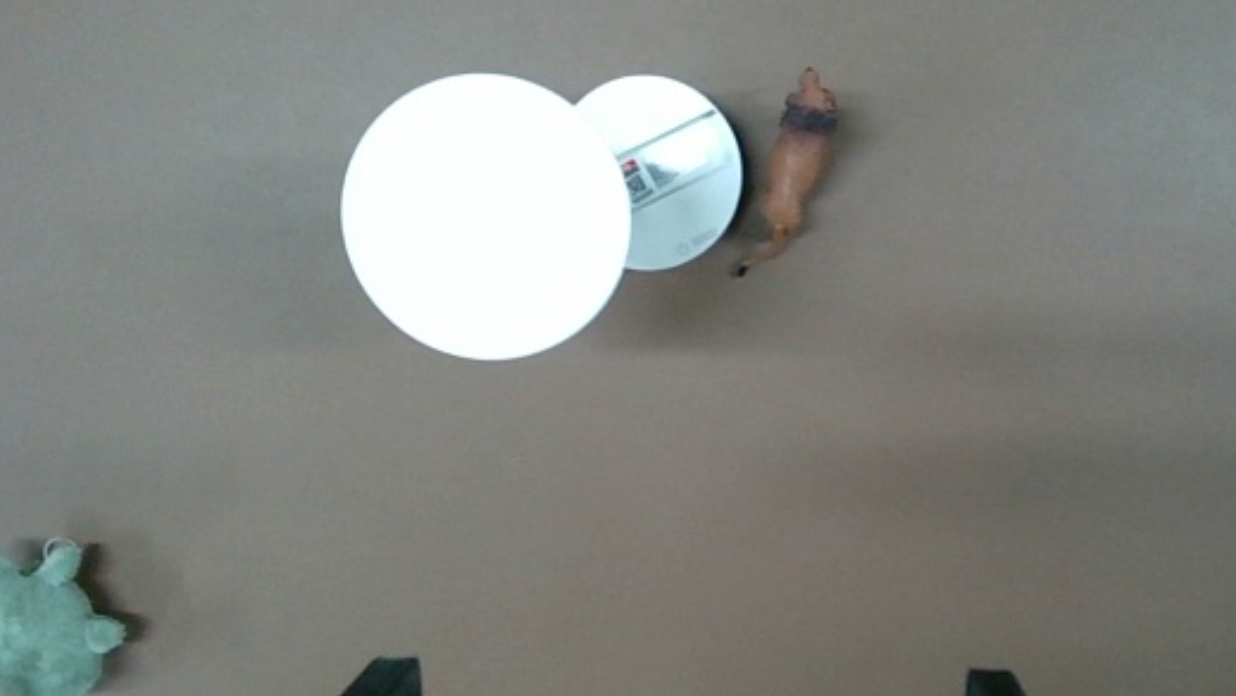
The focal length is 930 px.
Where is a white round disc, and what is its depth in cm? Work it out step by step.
Pixel: (484, 194)
Edges: (341, 216), (629, 216)
Size in pixels = 629 − 341 = 288 px
Physical size ≈ 11.7 cm
Depth = focal length × physical size / size in pixels = 930 × 11.7 / 288 = 37.8 cm
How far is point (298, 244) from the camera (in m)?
0.601
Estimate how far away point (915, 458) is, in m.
0.628
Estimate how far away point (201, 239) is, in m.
0.599
